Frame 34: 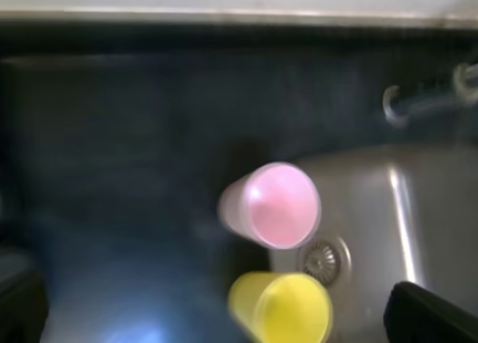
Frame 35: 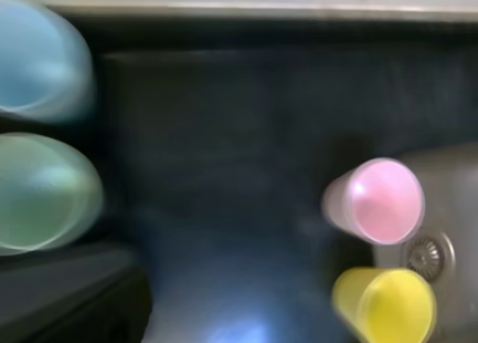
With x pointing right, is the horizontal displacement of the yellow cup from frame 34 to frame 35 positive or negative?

positive

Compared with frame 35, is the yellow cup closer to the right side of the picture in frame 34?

no

